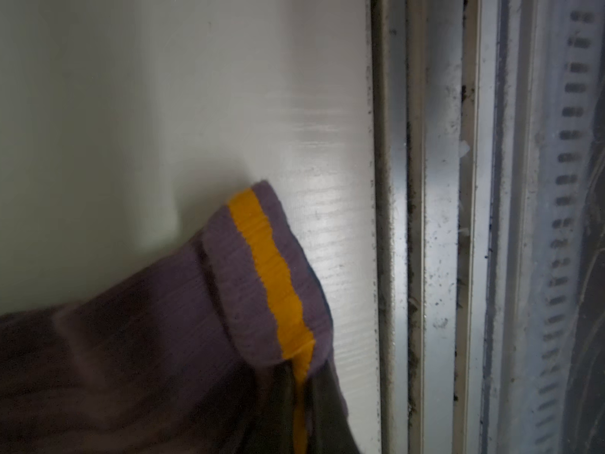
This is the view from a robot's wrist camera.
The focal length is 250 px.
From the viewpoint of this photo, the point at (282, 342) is 79 mm away.
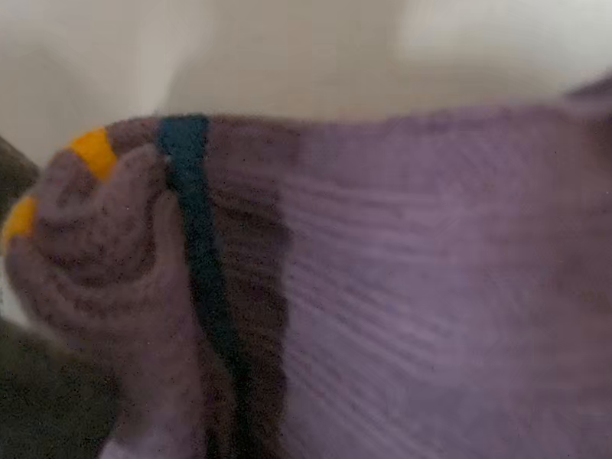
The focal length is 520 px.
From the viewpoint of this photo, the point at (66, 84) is 100 mm away.
